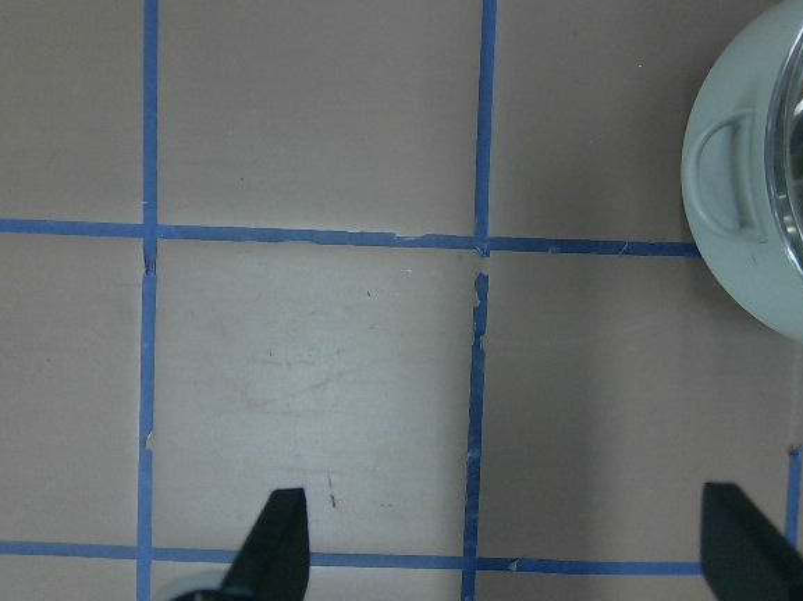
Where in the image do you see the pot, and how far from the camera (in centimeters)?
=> column 738, row 255, 38cm
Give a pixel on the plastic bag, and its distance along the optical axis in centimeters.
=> not in this picture
